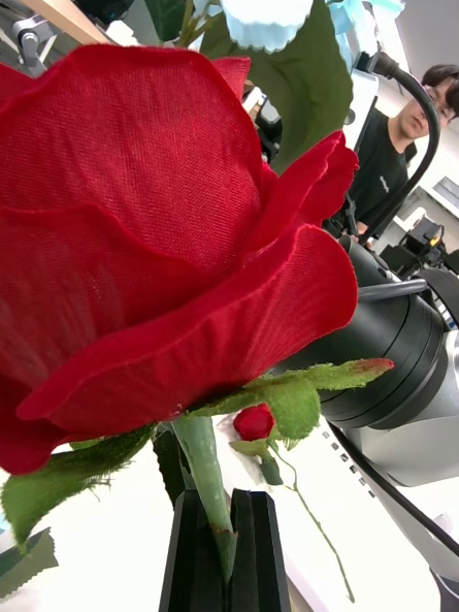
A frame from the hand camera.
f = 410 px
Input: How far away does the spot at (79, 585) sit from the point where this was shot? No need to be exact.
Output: About 14 in.
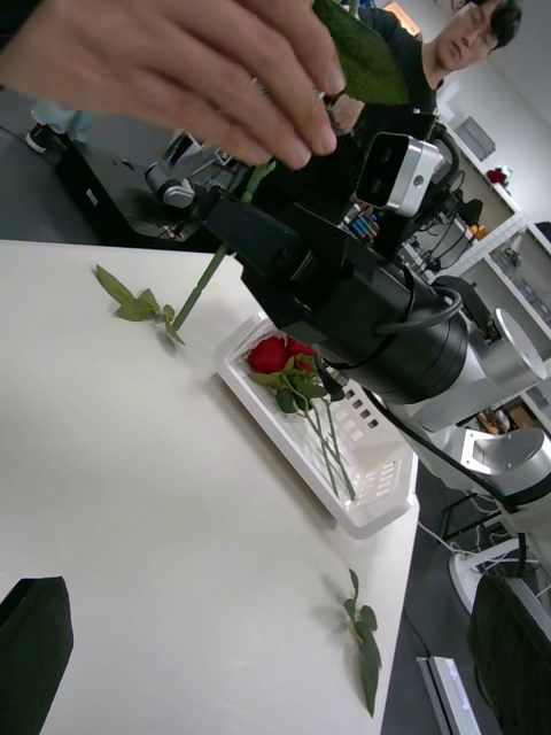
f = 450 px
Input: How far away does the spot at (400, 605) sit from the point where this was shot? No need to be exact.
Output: About 28 in.
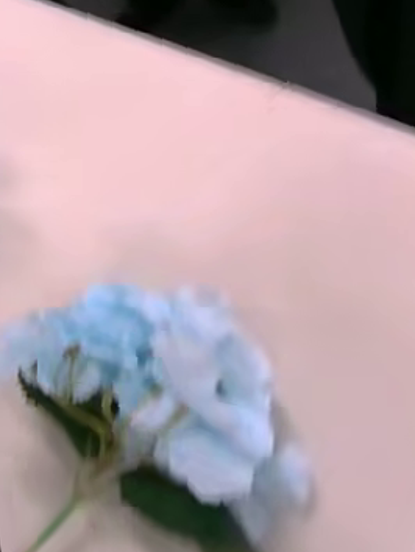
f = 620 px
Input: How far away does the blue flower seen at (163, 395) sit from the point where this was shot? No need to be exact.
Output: About 12 in.
